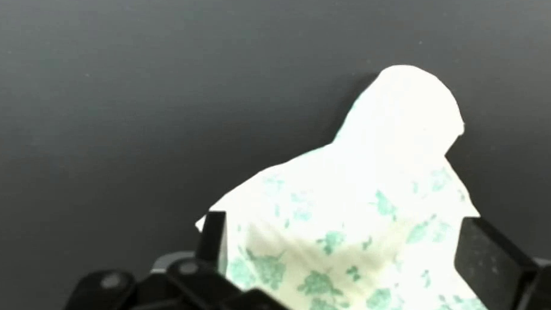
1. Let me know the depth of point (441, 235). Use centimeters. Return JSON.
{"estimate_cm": 18.3}
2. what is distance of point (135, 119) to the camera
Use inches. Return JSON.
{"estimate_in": 7.6}
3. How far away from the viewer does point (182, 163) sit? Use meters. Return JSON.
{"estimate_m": 0.196}
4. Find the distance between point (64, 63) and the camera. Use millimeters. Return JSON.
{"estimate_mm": 187}
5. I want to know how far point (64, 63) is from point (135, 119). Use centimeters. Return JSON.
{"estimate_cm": 3.7}
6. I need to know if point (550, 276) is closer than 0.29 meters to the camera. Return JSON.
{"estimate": true}
